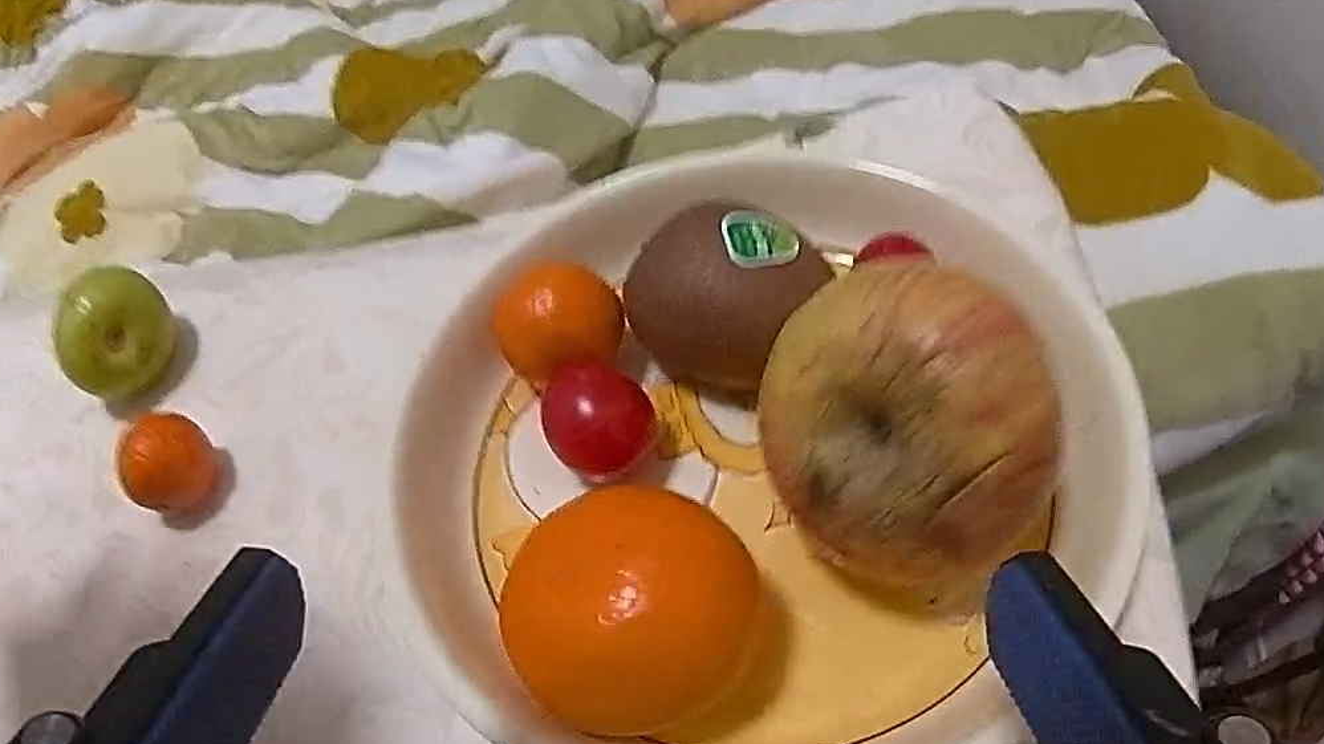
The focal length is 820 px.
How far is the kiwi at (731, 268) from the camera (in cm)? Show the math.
Physical size: about 5.3 cm
Edge pixels: (666, 373), (768, 212)
Apparent size = sqrt((768 - 666)^2 + (373 - 212)^2) = 191 px
Distance = focal length * physical size / apparent size = 820 * 5.3 / 191 = 22.8 cm
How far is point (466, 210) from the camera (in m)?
0.54
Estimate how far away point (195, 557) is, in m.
0.24
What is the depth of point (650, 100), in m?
0.67
